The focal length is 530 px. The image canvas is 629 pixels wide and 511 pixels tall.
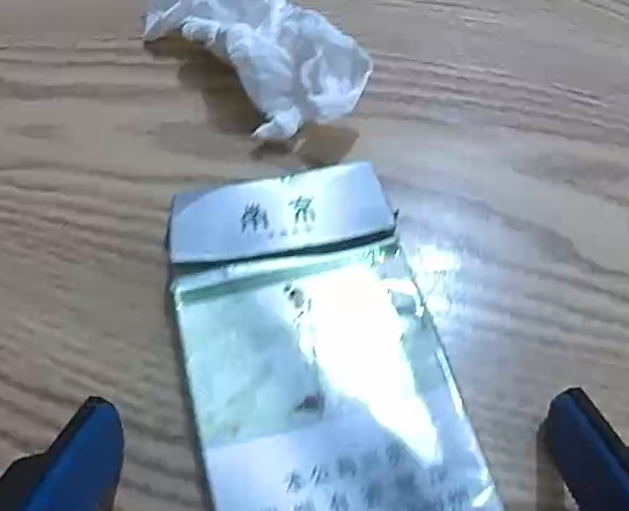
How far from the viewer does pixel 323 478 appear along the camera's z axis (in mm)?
99

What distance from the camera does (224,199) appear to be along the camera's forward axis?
0.449 ft

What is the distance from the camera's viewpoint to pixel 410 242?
0.144 m

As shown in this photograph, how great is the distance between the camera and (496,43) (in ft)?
0.636

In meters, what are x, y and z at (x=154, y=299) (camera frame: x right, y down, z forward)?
(-0.043, 0.012, 0.137)

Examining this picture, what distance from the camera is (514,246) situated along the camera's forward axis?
0.465 ft

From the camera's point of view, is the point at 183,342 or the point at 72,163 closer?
the point at 183,342

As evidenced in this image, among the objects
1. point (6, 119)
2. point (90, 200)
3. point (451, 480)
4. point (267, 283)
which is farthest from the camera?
point (6, 119)

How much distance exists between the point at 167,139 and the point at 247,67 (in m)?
0.037

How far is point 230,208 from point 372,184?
38mm

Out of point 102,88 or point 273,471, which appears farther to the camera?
point 102,88

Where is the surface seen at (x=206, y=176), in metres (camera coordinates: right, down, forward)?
(-0.034, -0.025, 0.159)

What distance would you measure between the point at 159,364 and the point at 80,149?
0.089 m

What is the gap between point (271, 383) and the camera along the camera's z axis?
10.9 cm

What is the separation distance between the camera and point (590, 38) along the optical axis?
19.8cm

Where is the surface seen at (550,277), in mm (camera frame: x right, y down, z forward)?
(66, 6, 136)

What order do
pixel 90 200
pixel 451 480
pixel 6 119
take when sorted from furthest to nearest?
pixel 6 119
pixel 90 200
pixel 451 480

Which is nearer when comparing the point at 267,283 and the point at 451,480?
the point at 451,480

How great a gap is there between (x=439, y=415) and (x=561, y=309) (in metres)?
0.052

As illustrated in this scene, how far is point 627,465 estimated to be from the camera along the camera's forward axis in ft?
0.253

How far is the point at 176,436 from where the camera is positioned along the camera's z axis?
11.7cm

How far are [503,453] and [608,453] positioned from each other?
0.032 metres

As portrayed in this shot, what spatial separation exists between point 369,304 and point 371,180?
3.7 cm
